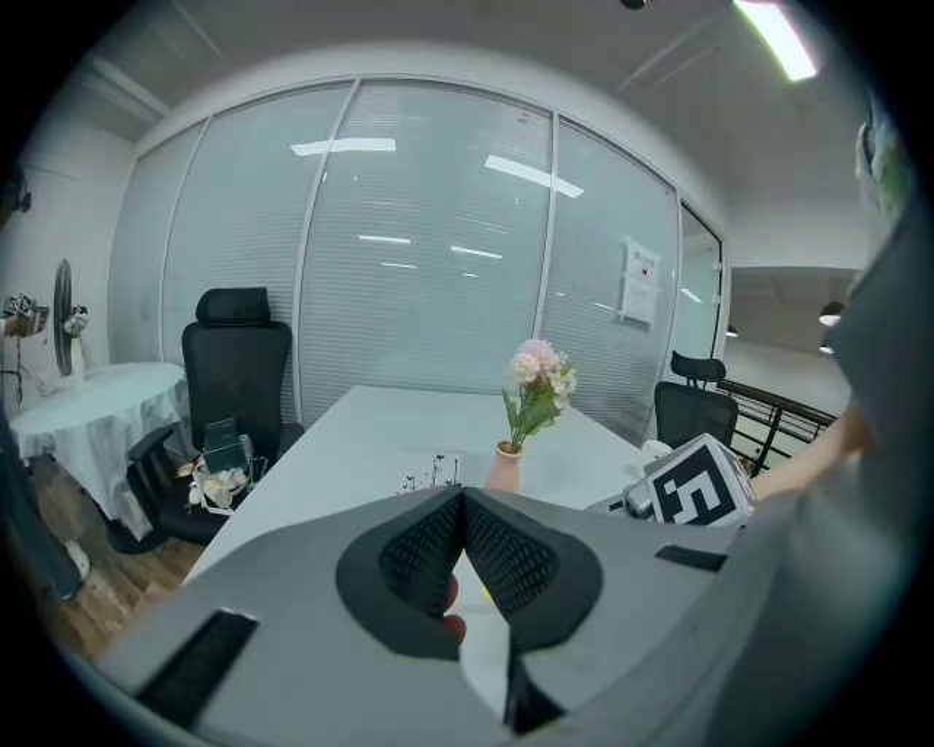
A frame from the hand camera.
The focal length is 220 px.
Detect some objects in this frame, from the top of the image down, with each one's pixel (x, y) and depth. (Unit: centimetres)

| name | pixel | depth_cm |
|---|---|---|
| white paper sheet | [642, 264] | 106.5 |
| white paper sheet | [639, 298] | 110.8 |
| artificial flower bouquet | [545, 377] | 30.6 |
| pink vase | [504, 473] | 33.5 |

